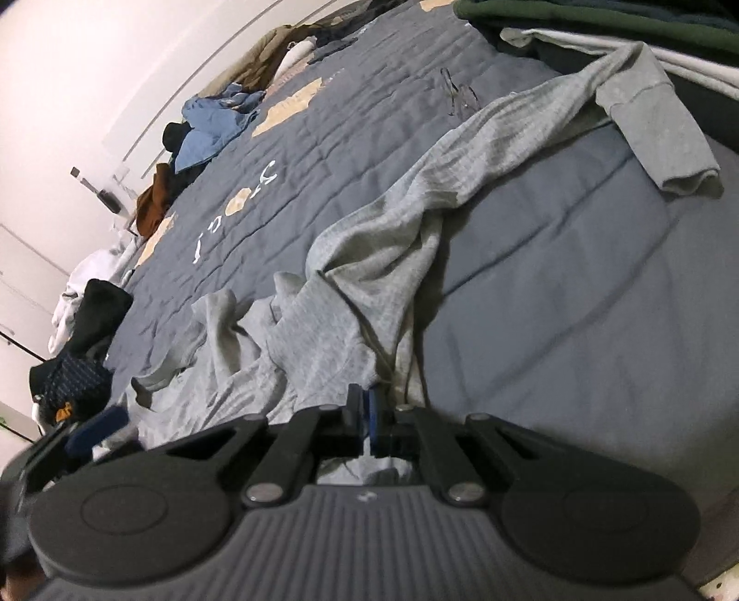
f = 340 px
* **camera range to pixel (307, 378) (centimetres):** 20
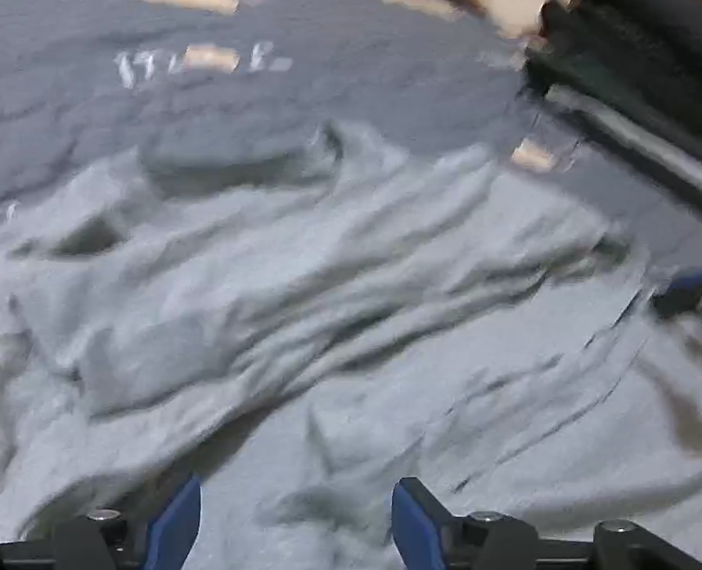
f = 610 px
* **camera range to pixel (93, 557) (centimetres):** 8
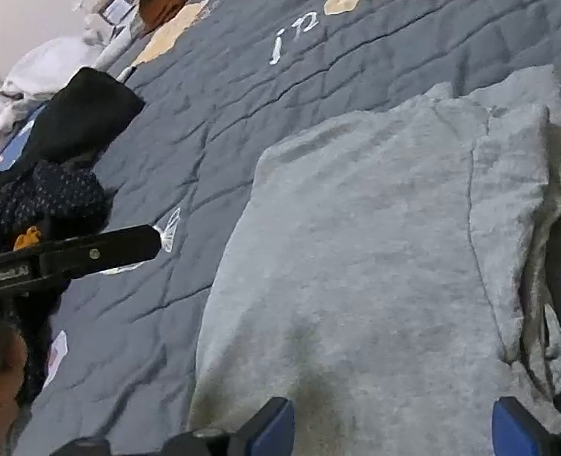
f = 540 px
* **camera range to pixel (418, 3) (centimetres):** 53
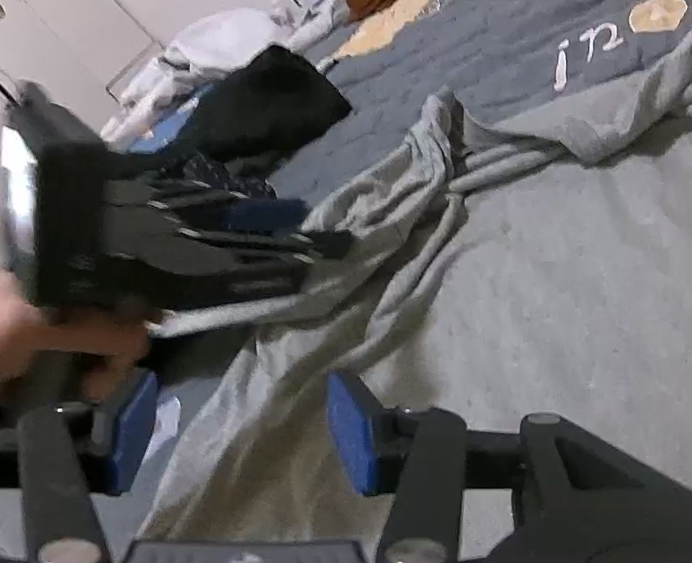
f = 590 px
* **camera range to pixel (569, 549) (centimetres):** 6
